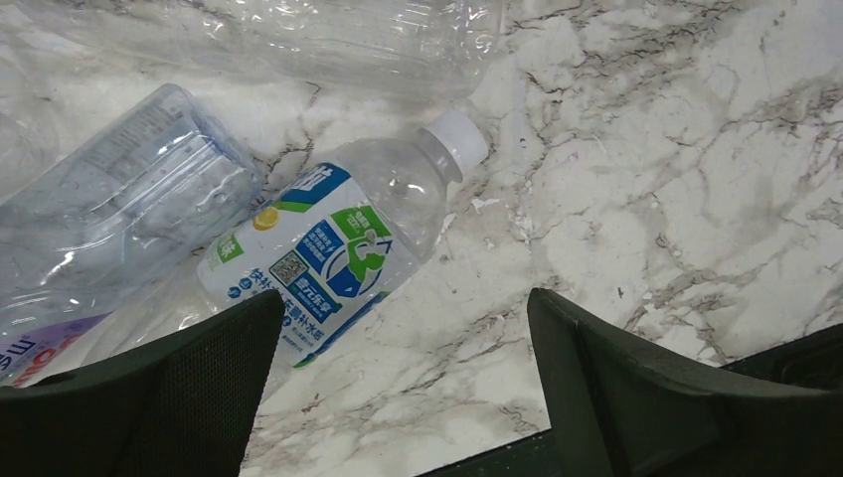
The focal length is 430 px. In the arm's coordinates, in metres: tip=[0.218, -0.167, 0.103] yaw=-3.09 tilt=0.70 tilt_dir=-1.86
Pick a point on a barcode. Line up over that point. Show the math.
Barcode: at (288, 267)
Where the gripper would land: (385, 271)
Gap right in the image: about -0.038 m
Gap up in the image: about 0.004 m
Image right, in the arm's axes = (cos(yaw), sin(yaw)) = (cos(-3.09), sin(-3.09)) = (-0.999, -0.052)
Image up, in the arm's axes = (-sin(yaw), cos(yaw)) = (0.052, -0.999)
Move = gap right * image right + gap up * image up = -0.038 * (-0.999, -0.052) + 0.004 * (0.052, -0.999) = (0.038, -0.002) m
New position = tip + move = (0.218, -0.167) + (0.038, -0.002) = (0.256, -0.169) m
Distance to move = sqrt(0.038^2 + (-0.002)^2) = 0.038 m
Already lined up (within 0.02 m)? 0.038 >= 0.02, so no
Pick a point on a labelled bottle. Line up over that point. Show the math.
Labelled bottle: at (338, 240)
Where the gripper would land: (385, 271)
Gap right in the image: about -0.018 m
Gap up in the image: about 0.014 m
Image right, in the arm's axes = (cos(yaw), sin(yaw)) = (cos(-3.09), sin(-3.09)) = (-0.999, -0.052)
Image up, in the arm's axes = (-sin(yaw), cos(yaw)) = (0.052, -0.999)
Move = gap right * image right + gap up * image up = -0.018 * (-0.999, -0.052) + 0.014 * (0.052, -0.999) = (0.019, -0.013) m
New position = tip + move = (0.218, -0.167) + (0.019, -0.013) = (0.237, -0.180) m
Distance to move = sqrt(0.019^2 + (-0.013)^2) = 0.023 m
Already lined up (within 0.02 m)? 0.023 >= 0.02, so no
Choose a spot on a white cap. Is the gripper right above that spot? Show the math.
White cap: at (454, 129)
Where the gripper would land: (385, 271)
Gap right in the image: about 0.037 m
Gap up in the image: about 0.058 m
Image right, in the arm's axes = (cos(yaw), sin(yaw)) = (cos(-3.09), sin(-3.09)) = (-0.999, -0.052)
Image up, in the arm's axes = (-sin(yaw), cos(yaw)) = (0.052, -0.999)
Move = gap right * image right + gap up * image up = 0.037 * (-0.999, -0.052) + 0.058 * (0.052, -0.999) = (-0.034, -0.060) m
New position = tip + move = (0.218, -0.167) + (-0.034, -0.060) = (0.184, -0.227) m
Distance to move = sqrt((-0.034)^2 + (-0.060)^2) = 0.069 m
Lined up (within 0.02 m)? 0.069 >= 0.02, so no
